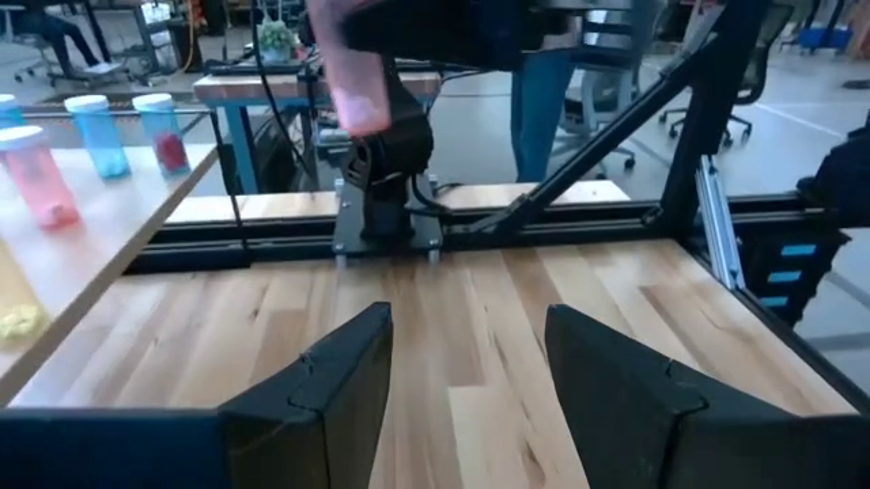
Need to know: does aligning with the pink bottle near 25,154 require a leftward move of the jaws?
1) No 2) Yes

2) Yes

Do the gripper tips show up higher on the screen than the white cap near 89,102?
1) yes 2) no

2) no

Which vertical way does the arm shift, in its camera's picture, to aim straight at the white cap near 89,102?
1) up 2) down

1) up

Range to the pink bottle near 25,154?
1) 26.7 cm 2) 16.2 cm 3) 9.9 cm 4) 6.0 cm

1) 26.7 cm

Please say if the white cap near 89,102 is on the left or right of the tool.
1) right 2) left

2) left

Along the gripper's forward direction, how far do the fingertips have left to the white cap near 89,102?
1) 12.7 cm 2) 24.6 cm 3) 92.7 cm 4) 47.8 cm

2) 24.6 cm

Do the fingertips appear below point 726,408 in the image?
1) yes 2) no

2) no

